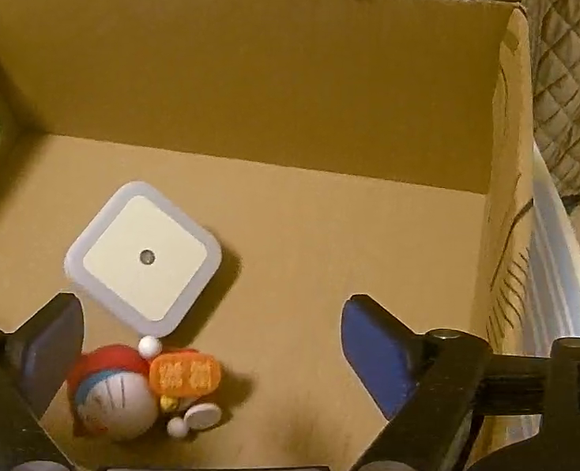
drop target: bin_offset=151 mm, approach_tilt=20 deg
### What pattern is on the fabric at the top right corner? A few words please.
quilted diamond pattern

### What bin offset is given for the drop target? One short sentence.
The bin offset is 151 mm.

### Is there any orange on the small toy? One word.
Yes

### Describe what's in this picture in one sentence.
A gripper reaches into an open cardboard box holding a white rounded-square object with a small grey dot in its centre and a small colourful toy figure.

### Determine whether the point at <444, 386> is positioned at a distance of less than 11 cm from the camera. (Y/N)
Y.

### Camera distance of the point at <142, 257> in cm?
28.9 cm.

